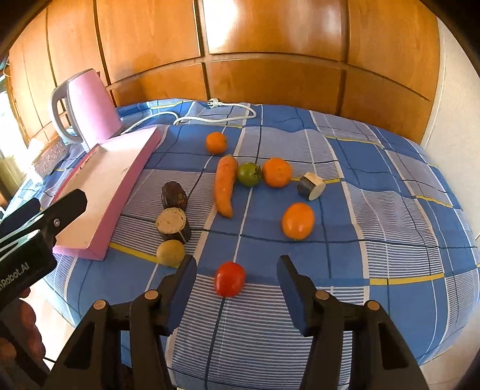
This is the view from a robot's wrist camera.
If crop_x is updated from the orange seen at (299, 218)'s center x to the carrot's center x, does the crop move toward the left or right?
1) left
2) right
1

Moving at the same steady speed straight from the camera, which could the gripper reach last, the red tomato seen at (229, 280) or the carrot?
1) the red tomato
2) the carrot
2

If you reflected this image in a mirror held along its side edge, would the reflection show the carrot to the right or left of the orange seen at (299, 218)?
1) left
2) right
2

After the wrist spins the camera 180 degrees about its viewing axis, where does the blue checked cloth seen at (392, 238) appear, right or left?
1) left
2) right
1

